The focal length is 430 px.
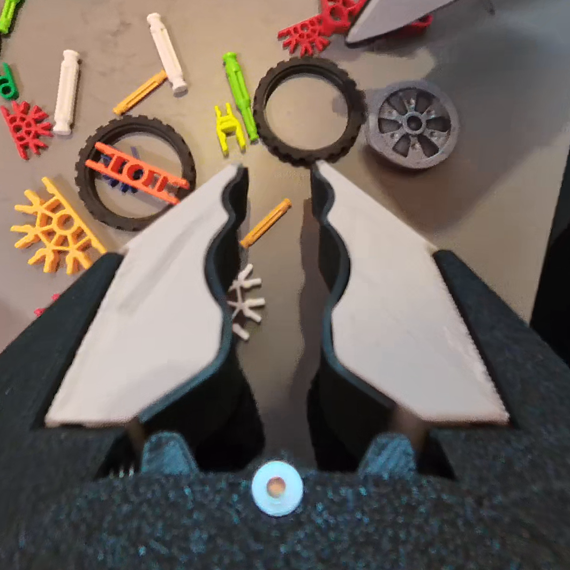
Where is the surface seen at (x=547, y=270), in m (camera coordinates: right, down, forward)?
(0.122, -0.009, 0.202)

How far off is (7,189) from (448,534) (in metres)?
0.18

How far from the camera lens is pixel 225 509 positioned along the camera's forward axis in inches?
2.15

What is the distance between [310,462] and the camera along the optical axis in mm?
173

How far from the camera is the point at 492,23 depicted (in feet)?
0.57

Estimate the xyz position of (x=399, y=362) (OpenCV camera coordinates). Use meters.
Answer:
(0.019, 0.012, 0.074)

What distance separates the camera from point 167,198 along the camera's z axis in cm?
15.4

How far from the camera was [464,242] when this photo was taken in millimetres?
177

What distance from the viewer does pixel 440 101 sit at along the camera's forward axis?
168 mm

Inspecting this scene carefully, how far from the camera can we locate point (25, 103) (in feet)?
0.52

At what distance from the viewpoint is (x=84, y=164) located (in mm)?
154

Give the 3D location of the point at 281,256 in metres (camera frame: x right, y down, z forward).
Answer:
(-0.001, -0.013, 0.171)

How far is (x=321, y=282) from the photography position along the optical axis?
172 millimetres
